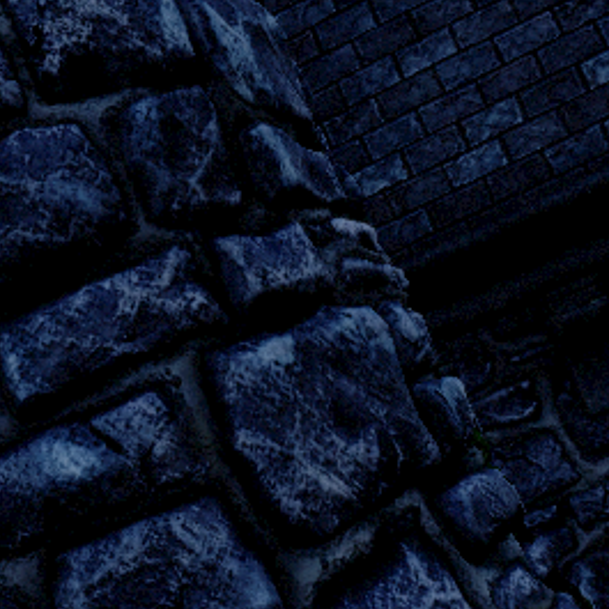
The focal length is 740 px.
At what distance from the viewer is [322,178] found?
9.48 feet

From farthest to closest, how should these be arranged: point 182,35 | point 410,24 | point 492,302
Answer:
point 410,24 → point 492,302 → point 182,35

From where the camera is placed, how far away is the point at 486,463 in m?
2.82

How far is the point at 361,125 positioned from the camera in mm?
4898

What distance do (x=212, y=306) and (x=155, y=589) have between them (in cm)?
84

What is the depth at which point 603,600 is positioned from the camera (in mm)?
4630

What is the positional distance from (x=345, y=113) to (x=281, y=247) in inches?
105

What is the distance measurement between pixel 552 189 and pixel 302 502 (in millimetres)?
3284

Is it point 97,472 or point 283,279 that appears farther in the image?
point 283,279

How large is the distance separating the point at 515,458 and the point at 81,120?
3.60 metres

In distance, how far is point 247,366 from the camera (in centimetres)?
216

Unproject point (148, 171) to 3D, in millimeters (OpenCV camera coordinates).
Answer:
(-481, -382, 2380)

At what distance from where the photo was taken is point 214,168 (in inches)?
97.6

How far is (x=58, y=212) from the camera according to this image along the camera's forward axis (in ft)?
7.46

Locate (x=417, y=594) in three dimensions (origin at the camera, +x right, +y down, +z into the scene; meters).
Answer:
(0.33, 0.85, 2.02)

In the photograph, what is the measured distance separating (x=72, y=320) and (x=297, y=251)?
0.75 metres

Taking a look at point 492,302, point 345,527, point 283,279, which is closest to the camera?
point 345,527

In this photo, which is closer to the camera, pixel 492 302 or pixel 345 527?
pixel 345 527

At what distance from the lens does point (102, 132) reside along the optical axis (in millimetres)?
2429

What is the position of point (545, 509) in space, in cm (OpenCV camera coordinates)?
(162, 139, 478)

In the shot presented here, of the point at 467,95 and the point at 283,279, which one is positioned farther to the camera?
the point at 467,95

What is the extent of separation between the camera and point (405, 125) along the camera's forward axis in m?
4.86

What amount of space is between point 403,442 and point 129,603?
988mm
